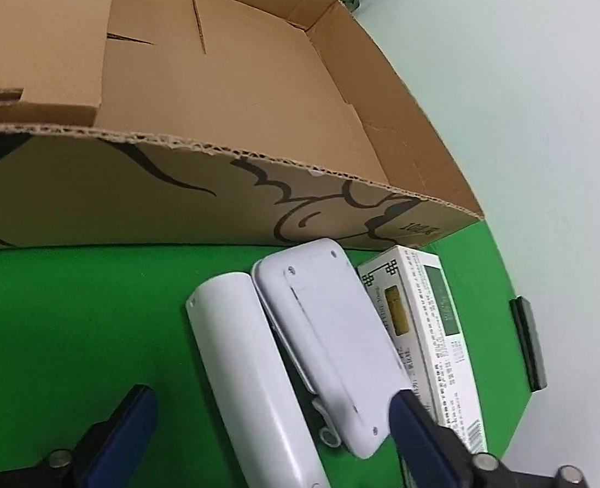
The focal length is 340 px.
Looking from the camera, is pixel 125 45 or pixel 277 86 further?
pixel 277 86

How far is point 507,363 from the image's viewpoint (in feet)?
1.264

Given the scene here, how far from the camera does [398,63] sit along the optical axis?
80.5 centimetres

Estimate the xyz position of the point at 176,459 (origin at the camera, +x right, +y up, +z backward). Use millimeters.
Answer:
(-45, -79, -99)

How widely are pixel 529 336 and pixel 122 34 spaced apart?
0.663 meters

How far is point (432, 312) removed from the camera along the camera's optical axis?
0.665 ft

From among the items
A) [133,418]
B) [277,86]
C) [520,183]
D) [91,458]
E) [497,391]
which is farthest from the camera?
[520,183]

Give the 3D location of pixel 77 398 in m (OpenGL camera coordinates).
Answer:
(-0.075, -0.050, -0.086)

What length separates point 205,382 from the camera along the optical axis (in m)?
0.121

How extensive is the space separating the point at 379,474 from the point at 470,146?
709 millimetres

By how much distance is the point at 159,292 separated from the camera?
0.126 metres

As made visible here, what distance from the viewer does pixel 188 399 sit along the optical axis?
4.47 inches

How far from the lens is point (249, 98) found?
22.6 centimetres

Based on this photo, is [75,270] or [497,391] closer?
[75,270]

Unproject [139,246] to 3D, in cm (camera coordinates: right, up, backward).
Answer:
(-6.8, 0.1, -13.2)

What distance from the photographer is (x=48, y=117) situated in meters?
0.071

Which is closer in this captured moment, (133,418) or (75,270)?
(133,418)

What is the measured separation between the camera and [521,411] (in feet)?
1.234

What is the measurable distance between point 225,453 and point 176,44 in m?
0.263

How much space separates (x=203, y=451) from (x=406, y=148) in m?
0.288

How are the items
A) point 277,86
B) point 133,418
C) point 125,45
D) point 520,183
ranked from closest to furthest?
point 133,418, point 125,45, point 277,86, point 520,183

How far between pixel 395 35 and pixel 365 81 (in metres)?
0.680

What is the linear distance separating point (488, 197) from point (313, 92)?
51.2 cm
